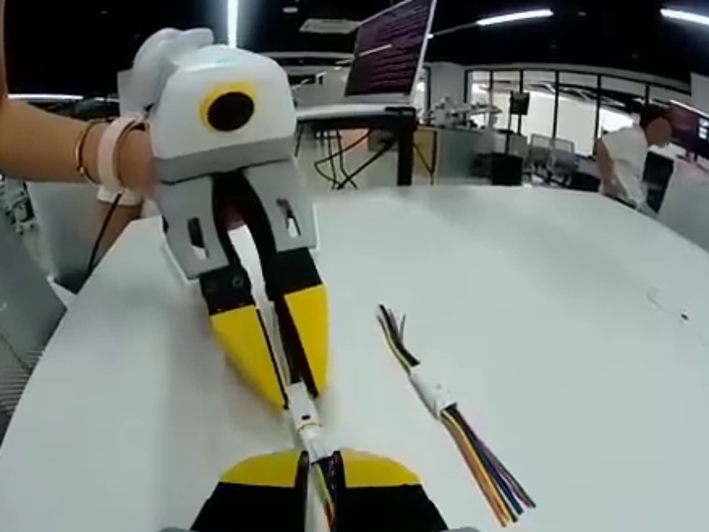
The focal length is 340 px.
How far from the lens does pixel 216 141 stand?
0.147m

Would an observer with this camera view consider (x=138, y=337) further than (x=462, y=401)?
Yes

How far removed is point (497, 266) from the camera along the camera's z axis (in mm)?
323

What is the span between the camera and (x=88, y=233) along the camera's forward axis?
2.265 feet

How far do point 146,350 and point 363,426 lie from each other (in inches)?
5.96

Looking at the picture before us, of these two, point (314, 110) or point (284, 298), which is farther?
point (314, 110)

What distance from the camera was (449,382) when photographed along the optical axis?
0.588 feet

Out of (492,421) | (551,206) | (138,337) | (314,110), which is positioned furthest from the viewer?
(551,206)

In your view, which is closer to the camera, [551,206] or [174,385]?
[174,385]

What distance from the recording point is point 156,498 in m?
0.102

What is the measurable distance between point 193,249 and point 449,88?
642.0 centimetres

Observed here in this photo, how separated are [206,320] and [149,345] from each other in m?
0.046

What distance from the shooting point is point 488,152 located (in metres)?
4.391

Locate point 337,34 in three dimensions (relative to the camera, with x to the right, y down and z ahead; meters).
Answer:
(-0.152, -3.768, 4.631)

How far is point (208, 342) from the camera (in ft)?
0.676

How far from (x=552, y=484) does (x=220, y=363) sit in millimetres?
194

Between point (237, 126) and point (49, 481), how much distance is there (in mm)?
202

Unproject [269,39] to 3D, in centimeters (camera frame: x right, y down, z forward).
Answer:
(-124.9, -378.1, 462.2)

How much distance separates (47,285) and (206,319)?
182 millimetres

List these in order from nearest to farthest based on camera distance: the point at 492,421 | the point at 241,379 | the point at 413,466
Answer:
the point at 413,466 < the point at 492,421 < the point at 241,379

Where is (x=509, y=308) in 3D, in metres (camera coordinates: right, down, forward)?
(0.124, 0.031, 0.253)

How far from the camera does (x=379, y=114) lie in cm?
53.0

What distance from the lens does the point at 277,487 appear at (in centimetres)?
7.7
